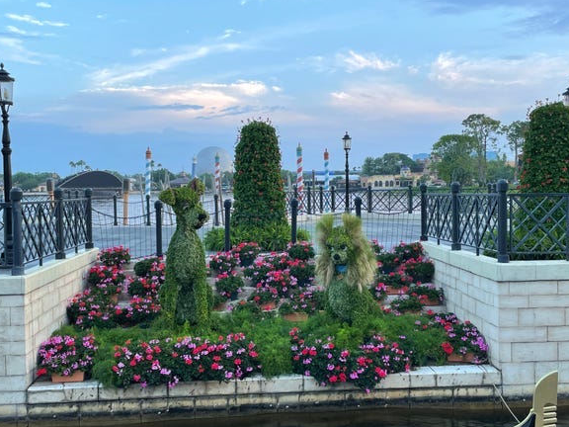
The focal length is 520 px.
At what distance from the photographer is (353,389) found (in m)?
6.65

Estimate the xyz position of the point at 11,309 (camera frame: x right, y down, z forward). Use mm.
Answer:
(-3432, 1210, 6536)

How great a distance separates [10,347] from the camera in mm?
6545

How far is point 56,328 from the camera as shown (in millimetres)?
7764

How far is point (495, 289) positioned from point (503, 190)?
1.33 meters

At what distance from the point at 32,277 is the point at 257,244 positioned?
5101mm

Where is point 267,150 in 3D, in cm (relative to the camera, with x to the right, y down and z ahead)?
(-40, -144, 1198)

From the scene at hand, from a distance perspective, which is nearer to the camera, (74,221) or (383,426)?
(383,426)

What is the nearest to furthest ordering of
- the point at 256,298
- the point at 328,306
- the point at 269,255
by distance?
the point at 328,306 < the point at 256,298 < the point at 269,255

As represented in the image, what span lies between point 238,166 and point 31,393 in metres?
6.91

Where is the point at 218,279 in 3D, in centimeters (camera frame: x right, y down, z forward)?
(-121, 121, 959)

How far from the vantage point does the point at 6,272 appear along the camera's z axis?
7.25 m

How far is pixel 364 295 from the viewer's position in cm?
730

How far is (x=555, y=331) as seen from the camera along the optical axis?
273 inches

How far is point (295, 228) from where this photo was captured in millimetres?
11483

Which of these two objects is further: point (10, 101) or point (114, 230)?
point (114, 230)

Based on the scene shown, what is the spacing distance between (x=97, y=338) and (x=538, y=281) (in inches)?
242

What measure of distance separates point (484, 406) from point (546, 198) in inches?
121

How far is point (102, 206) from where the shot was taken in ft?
99.9

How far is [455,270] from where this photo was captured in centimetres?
839

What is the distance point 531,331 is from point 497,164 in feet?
187

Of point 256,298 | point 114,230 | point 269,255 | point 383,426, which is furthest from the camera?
point 114,230

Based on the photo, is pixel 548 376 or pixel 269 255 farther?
pixel 269 255
